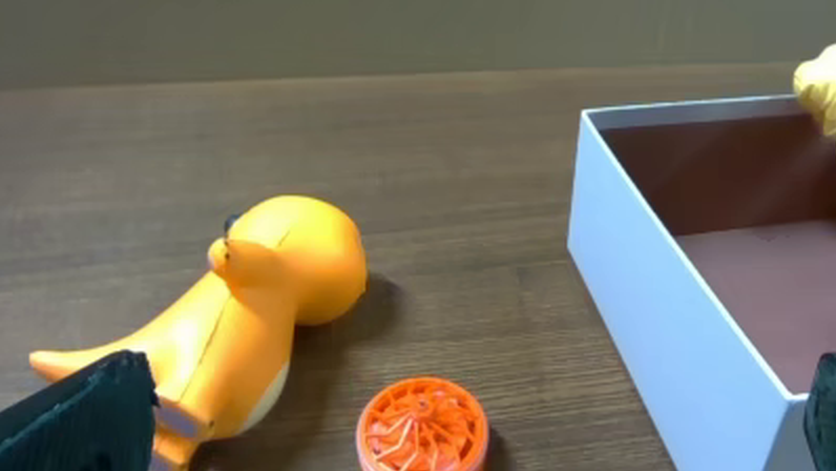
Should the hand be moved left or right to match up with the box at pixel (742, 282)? right
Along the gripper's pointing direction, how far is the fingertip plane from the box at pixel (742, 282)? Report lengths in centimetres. about 23.9 centimetres
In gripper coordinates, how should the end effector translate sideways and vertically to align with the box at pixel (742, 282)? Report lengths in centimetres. right 14.5 centimetres, down 16.6 centimetres
